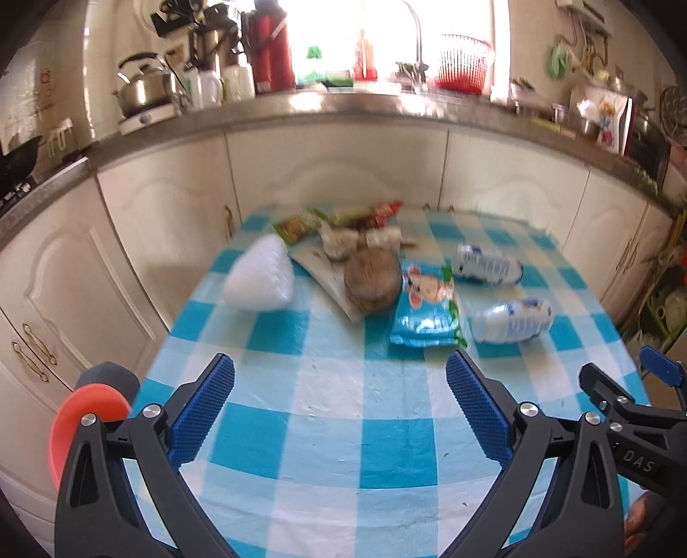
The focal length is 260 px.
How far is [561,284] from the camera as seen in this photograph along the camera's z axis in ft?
0.987

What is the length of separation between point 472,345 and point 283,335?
0.187 m

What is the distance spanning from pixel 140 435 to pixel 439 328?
23.8 centimetres

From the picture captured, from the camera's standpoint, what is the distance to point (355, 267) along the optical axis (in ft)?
0.909

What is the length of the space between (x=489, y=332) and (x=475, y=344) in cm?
2.7

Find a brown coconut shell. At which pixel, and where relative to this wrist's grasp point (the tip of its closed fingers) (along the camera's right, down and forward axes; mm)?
[372,279], offset (32, -36, 126)

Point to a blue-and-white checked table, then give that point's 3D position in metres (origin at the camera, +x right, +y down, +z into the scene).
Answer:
(335, 404), at (-0.003, 0.097, 0.192)

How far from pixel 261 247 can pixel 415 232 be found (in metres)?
0.253

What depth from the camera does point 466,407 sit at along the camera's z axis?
0.290 feet

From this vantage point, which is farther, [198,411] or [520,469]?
[198,411]

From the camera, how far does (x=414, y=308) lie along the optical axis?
9.95 inches

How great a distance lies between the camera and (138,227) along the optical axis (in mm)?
521

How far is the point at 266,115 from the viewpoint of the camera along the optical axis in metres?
0.360

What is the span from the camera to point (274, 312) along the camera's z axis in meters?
0.271

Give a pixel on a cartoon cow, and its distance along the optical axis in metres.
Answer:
(424, 309), 0.253 metres

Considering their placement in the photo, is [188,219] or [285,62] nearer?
[188,219]

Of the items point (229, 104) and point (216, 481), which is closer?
point (216, 481)

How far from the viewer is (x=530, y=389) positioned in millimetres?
183

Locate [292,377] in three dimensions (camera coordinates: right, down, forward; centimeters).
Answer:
(-4.0, 8.2, 21.1)

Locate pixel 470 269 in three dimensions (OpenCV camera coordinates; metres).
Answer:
(0.158, -0.013, 0.291)

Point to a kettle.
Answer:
[143,87]

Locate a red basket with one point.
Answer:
(464,64)
